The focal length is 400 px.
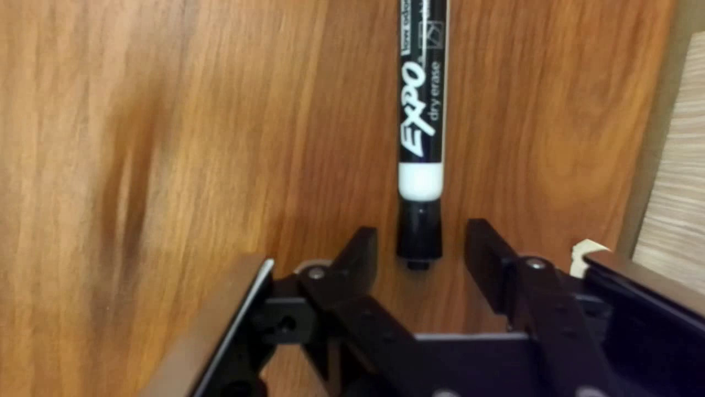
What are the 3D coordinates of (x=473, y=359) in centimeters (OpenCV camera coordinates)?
(2.5, 3.4, 8.5)

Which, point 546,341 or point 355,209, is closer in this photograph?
point 546,341

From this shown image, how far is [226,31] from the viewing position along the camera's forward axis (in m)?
0.139

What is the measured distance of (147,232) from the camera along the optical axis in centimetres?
14.4

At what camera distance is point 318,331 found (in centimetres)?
11.1

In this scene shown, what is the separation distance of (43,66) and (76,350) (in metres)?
0.099

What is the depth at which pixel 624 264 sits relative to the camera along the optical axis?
0.399 feet

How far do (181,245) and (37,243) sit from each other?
47 millimetres

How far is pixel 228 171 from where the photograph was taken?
14.6 cm

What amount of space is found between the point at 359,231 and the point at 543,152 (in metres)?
0.082

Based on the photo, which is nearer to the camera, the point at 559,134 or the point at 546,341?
the point at 546,341

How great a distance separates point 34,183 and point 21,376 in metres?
0.070

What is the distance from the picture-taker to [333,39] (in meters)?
0.145

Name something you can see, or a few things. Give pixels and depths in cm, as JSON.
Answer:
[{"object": "marker", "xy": [423, 105], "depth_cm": 14.4}]

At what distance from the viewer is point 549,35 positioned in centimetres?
15.7

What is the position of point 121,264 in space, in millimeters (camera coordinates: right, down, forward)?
(-83, 23, 144)

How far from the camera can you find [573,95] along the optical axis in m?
0.163

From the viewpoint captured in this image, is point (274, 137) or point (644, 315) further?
point (274, 137)
